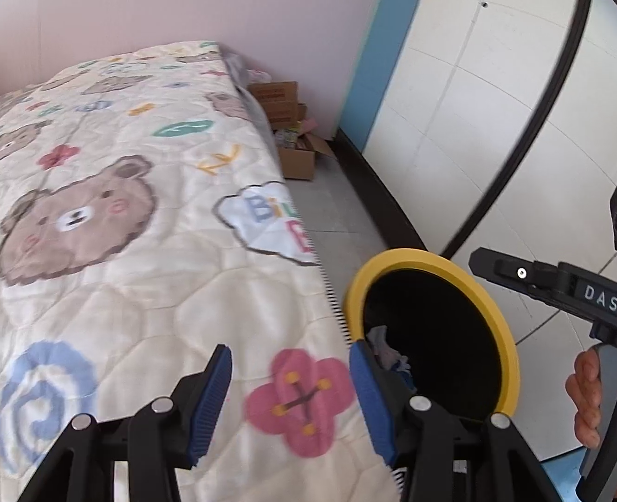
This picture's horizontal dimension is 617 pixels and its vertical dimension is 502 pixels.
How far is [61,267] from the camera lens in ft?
0.643

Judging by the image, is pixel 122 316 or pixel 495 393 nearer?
pixel 122 316

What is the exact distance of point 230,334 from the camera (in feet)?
0.663

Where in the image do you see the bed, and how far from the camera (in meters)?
[104, 250], 0.223 meters

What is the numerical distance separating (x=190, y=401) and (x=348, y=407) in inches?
6.04

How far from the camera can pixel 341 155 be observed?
1.634 m

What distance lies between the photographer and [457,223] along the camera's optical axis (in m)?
0.856

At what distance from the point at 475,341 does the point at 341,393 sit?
0.292m

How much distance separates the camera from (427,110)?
3.080ft

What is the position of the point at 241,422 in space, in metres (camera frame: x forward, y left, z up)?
(0.160, 0.043, -0.112)

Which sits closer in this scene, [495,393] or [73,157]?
[495,393]

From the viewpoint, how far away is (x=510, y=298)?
65.7 cm

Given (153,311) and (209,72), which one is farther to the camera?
(209,72)

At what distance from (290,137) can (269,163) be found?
1219 mm

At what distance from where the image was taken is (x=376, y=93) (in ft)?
4.077

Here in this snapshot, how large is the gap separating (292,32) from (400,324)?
1.478m

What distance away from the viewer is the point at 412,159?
3.455ft

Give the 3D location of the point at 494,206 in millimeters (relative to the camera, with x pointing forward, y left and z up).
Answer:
(711, -551, 145)
